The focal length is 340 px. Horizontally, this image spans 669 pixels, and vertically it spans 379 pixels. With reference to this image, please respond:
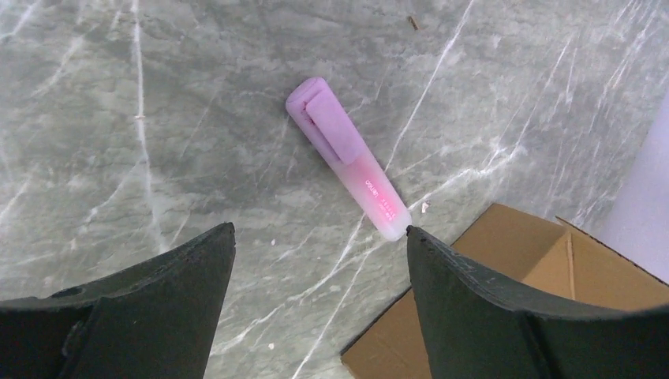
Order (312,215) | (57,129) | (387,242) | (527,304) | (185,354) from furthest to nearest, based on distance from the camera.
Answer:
(387,242) → (312,215) → (57,129) → (185,354) → (527,304)

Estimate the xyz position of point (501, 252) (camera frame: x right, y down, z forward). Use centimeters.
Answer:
(12.3, 4.4, 24.7)

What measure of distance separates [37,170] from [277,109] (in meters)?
0.100

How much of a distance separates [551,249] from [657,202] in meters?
0.336

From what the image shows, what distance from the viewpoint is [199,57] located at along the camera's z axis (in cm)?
14.3

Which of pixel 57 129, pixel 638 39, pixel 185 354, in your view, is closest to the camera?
pixel 185 354

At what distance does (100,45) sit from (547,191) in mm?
366

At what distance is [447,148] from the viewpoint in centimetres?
23.9

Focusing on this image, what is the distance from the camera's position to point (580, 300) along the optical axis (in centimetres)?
30.3

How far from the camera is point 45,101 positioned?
0.123 meters

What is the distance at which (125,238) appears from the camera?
153 millimetres

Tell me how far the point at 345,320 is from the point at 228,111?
16.7 centimetres

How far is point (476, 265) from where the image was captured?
3.86 inches

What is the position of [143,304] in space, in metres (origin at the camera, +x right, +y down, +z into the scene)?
(-0.044, 0.026, 0.078)

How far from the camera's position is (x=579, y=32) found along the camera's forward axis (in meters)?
0.271

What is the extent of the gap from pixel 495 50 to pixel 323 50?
133 millimetres

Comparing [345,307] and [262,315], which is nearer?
[262,315]

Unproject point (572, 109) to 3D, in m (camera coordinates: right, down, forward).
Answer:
(0.216, -0.074, 0.305)

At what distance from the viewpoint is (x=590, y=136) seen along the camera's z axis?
33.9cm

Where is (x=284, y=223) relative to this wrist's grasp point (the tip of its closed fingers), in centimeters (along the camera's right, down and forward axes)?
(-2.2, 0.0, 4.3)

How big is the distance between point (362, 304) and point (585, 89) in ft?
0.906

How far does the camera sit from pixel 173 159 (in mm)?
152

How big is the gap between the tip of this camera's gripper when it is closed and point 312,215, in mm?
51

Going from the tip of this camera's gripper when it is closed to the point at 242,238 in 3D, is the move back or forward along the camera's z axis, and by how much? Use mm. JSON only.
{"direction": "forward", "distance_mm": 33}

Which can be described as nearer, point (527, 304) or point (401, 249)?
point (527, 304)

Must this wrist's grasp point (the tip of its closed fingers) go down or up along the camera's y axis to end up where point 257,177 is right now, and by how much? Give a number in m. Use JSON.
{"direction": "up", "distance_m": 0.025}

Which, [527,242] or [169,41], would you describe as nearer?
[169,41]
